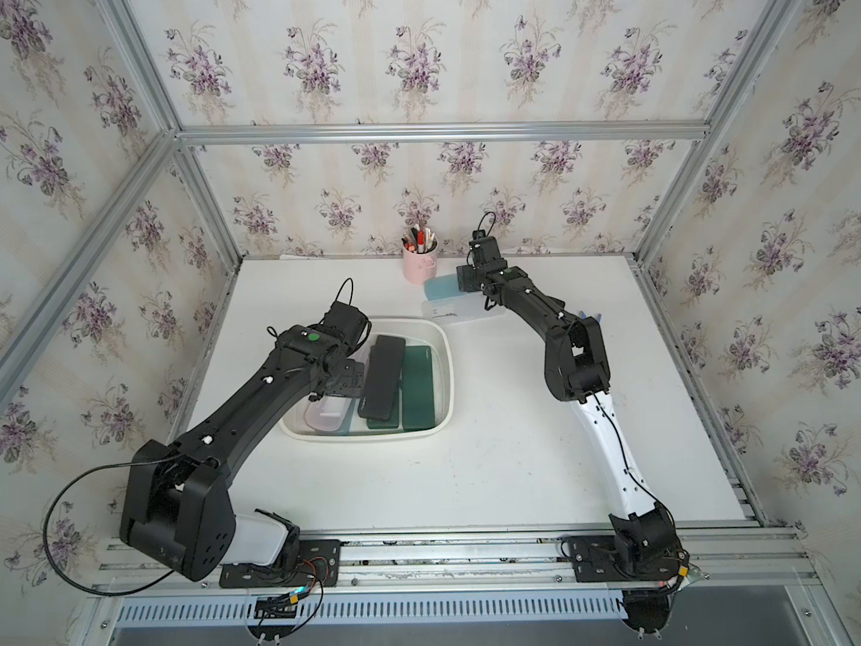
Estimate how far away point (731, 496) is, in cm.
83.1
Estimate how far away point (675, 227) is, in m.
1.15
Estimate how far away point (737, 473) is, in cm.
89.7
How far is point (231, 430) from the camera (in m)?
0.46
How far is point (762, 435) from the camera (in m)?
0.87
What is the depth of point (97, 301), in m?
0.76
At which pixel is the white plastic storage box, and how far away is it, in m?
(407, 364), 0.993 m
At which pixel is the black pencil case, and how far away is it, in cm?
(382, 371), 96.1 cm
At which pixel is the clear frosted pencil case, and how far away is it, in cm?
(324, 415), 87.0 cm
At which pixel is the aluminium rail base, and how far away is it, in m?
(402, 577), 0.735 m
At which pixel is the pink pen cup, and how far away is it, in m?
(418, 267), 1.116 m
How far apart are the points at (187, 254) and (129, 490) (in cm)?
74.7
